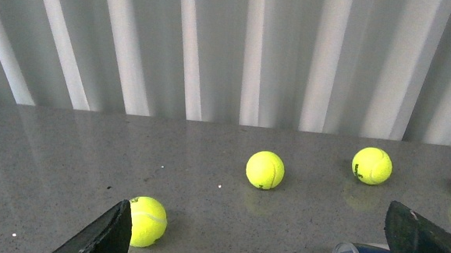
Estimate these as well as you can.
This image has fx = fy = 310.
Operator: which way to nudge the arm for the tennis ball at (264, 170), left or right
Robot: My answer: right.
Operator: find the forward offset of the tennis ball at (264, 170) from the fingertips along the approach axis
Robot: About 14.1 in.
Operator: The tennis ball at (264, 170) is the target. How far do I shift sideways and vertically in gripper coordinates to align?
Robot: You'd move 2.2 in to the right and 8.9 in down.
